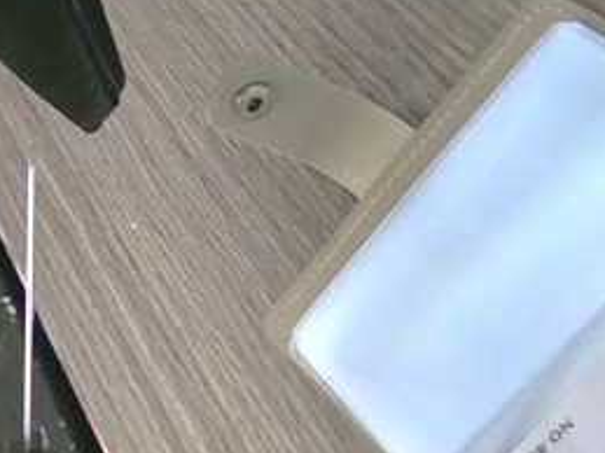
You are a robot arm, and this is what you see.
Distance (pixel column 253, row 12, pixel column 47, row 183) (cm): 9
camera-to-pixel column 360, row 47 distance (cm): 29
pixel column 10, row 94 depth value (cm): 37
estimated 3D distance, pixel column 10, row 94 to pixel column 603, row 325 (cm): 23
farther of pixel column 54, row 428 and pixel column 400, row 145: pixel column 54, row 428
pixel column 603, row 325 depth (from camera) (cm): 22
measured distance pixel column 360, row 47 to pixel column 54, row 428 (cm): 14
